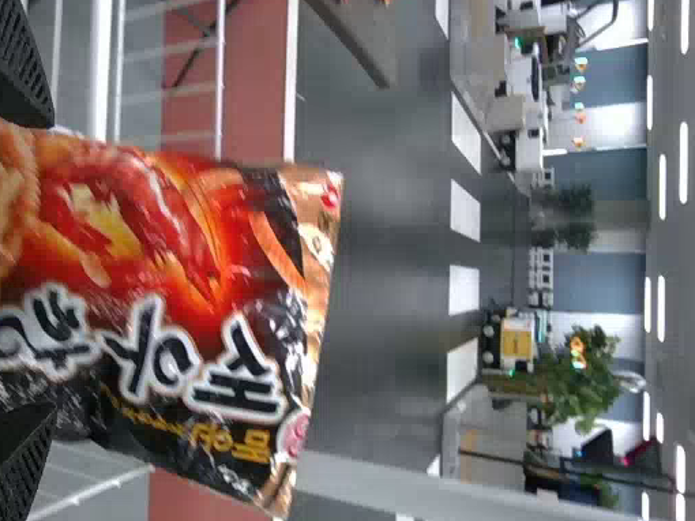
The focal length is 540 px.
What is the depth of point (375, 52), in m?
1.336
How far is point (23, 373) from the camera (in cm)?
22.7
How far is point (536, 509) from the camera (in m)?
0.229
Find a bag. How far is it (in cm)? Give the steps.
Position in the image: (143, 293)
Opposite edges: (65, 435), (112, 144)
Apparent span = sqrt((112 - 65)**2 + (435 - 144)**2) = 295 px
Actual span ~ 13.3 cm
Distance from the camera = focal length * actual span / apparent span = 540 * 13.3 / 295 = 24.3 cm
